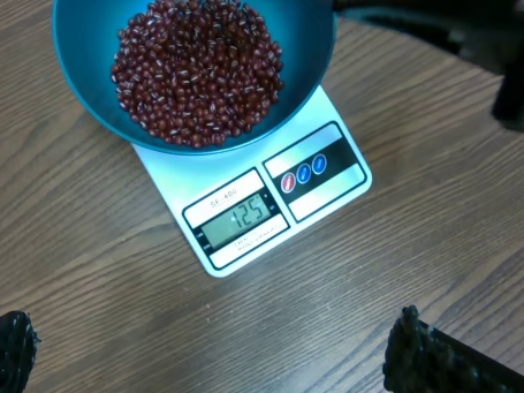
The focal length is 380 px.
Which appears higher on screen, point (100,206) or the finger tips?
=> Point (100,206) is higher in the frame.
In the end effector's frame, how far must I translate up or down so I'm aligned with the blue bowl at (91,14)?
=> It's 3.0 inches up.
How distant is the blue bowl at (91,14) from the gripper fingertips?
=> Close to 9.2 inches.
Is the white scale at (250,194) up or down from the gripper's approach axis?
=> Go down.
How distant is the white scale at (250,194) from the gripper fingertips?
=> Close to 8.0 inches.
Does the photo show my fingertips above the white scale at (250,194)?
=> No.
